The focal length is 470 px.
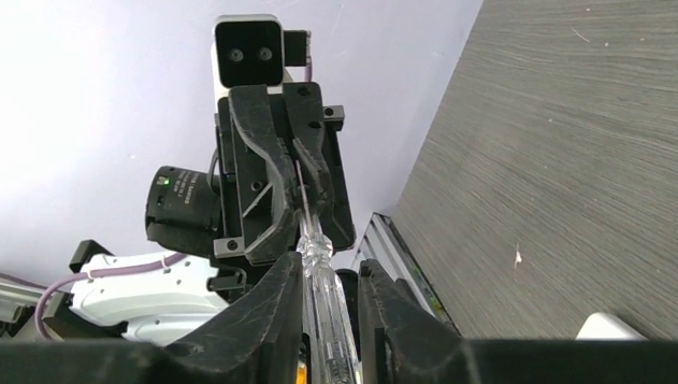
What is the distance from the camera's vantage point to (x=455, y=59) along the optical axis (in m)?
0.710

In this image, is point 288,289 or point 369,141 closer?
point 288,289

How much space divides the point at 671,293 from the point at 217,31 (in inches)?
12.12

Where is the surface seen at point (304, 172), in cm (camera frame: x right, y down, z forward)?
(-1.5, -0.8, 20.5)

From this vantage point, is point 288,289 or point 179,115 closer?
point 288,289

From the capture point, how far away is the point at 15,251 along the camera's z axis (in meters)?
0.741

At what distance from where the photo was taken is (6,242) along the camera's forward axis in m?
0.734

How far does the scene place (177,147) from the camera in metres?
0.721

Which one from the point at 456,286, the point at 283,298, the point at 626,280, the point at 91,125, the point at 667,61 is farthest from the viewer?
the point at 91,125

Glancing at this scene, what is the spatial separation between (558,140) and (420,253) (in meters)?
0.243

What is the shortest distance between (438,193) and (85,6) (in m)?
0.541

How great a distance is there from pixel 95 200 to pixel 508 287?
2.070 ft

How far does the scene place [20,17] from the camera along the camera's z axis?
64.0 centimetres

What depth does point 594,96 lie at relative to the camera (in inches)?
14.81

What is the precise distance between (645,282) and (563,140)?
152 mm

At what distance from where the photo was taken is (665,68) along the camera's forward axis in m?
0.318

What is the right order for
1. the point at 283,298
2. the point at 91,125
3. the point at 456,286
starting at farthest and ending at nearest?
the point at 91,125 > the point at 456,286 > the point at 283,298

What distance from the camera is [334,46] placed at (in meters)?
0.703

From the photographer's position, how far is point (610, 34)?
0.382m

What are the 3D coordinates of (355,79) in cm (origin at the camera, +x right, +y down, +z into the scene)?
(2.5, -17.2, 72.2)

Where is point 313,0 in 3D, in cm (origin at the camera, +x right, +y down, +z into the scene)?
(-3.7, -27.3, 67.9)

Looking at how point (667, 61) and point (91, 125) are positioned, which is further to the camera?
point (91, 125)

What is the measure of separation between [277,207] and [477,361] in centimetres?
17.0
